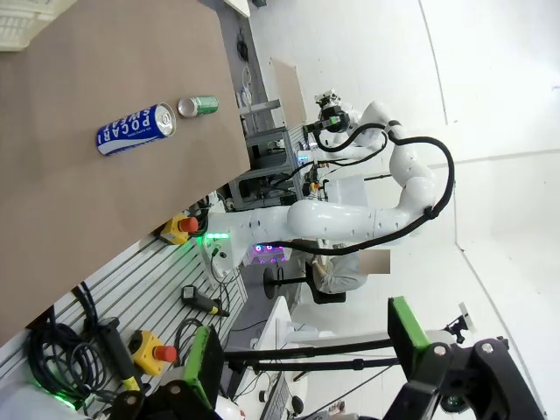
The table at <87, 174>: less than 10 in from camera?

no

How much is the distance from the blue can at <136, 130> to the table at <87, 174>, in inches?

About 4.1 in.

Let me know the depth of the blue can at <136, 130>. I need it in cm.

41.8 cm from the camera.

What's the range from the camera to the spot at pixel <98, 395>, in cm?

About 44.5 cm.

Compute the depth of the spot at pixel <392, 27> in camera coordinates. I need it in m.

The spot at pixel <392, 27> sits about 3.607 m away.

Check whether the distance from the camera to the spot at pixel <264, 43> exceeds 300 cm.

yes

